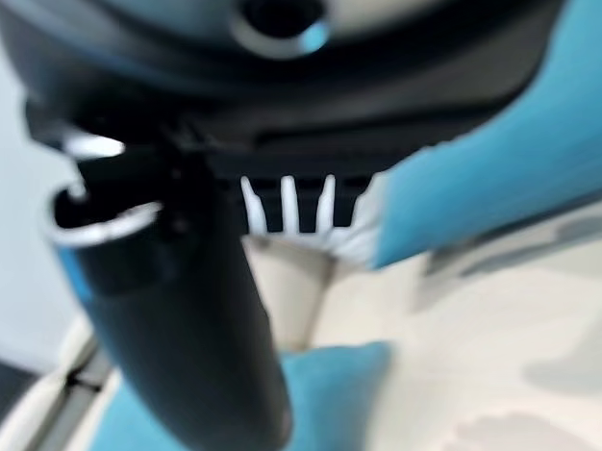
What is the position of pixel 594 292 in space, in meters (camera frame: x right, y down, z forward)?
(0.260, 0.060, 0.251)

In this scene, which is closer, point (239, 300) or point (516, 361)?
point (239, 300)

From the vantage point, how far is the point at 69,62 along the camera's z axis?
0.045 metres

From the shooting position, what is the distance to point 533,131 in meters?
0.232

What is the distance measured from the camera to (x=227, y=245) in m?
0.061

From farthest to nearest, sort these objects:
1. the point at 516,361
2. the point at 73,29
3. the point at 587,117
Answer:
1. the point at 516,361
2. the point at 587,117
3. the point at 73,29

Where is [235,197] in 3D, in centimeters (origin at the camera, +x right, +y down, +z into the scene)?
(-2.3, -1.0, 10.4)

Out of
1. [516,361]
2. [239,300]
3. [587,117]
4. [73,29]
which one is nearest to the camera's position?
[73,29]

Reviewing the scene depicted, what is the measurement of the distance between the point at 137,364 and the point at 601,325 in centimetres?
34.1

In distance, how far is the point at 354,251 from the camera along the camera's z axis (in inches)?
21.84

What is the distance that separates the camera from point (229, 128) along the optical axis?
0.057m

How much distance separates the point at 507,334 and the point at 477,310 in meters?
0.046

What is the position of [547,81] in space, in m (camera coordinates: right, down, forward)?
(0.186, -0.109, 0.220)

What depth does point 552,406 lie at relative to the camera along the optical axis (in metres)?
0.240

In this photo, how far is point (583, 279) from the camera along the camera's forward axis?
26.3cm

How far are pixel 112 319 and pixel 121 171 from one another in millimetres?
28

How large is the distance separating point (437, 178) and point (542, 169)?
86 millimetres

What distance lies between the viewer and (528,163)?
24.3 cm

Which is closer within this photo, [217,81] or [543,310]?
[217,81]

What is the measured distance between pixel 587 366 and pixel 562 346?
0.024 meters

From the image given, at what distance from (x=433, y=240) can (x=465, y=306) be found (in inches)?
4.06

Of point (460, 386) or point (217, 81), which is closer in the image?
point (217, 81)

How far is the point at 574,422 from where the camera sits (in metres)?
0.222
